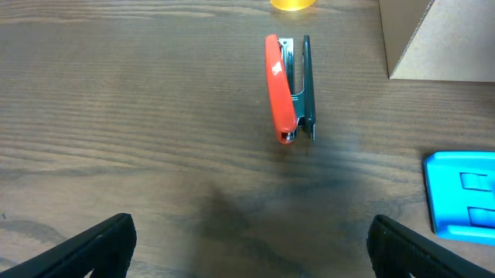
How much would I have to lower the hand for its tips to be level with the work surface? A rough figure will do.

about 8 centimeters

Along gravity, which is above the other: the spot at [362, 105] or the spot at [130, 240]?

the spot at [130, 240]

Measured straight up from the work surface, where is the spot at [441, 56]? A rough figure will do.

about 3 centimeters

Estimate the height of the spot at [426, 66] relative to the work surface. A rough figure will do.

about 2 centimeters

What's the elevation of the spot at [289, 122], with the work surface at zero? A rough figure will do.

about 2 centimeters

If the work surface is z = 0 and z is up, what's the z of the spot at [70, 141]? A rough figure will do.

about 0 centimeters

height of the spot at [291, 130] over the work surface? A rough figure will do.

about 2 centimeters

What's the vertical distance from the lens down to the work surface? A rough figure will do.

about 18 centimeters

